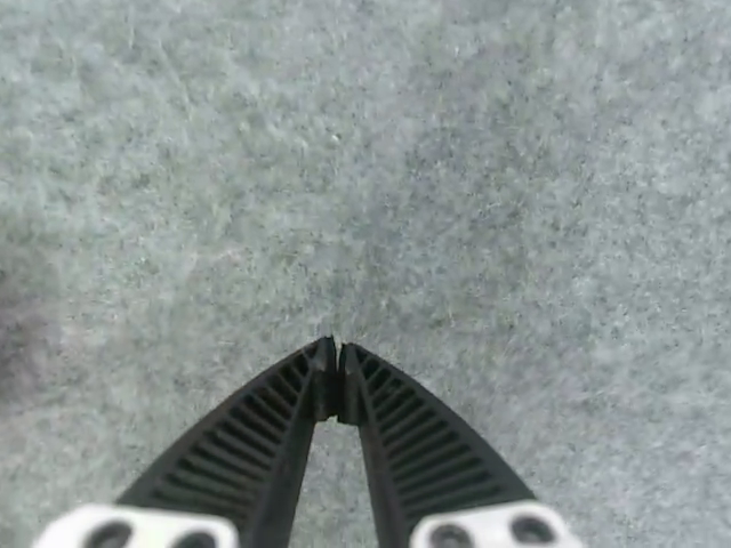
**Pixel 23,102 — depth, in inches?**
Pixel 23,102 appears at a camera distance of 6.4 in.

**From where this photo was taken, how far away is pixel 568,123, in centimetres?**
The camera is separated from pixel 568,123 by 18.0 cm.

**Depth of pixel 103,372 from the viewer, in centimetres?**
In this image, the depth of pixel 103,372 is roughly 16.4 cm.

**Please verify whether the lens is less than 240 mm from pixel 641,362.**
Yep.

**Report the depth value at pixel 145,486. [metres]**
In camera coordinates, pixel 145,486 has a depth of 0.081 m.

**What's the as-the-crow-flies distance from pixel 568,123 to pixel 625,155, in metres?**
The segment joining pixel 568,123 and pixel 625,155 has a length of 0.024 m.

